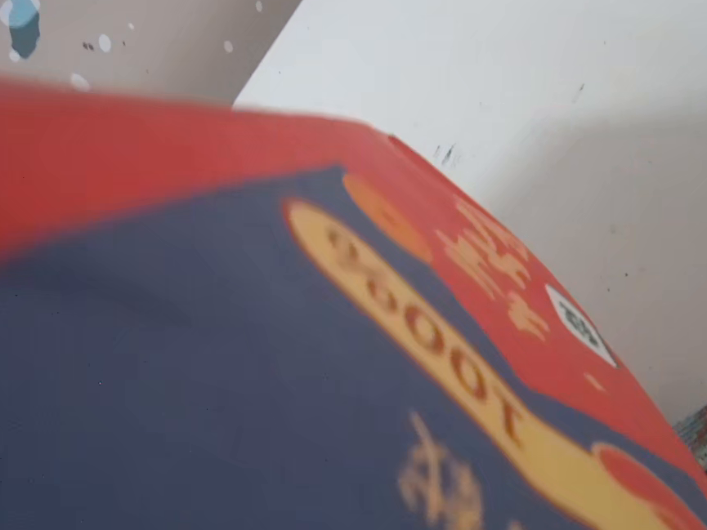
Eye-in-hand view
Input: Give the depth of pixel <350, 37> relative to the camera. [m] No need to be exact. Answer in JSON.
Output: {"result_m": 0.49}
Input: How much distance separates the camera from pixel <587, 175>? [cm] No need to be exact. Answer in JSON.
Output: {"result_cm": 33}
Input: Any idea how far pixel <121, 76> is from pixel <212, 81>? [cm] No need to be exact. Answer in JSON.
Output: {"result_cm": 9}
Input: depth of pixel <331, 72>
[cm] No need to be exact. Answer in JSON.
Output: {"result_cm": 48}
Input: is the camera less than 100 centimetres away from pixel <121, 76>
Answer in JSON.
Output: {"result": true}
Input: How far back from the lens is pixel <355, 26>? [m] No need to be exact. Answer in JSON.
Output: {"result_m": 0.49}
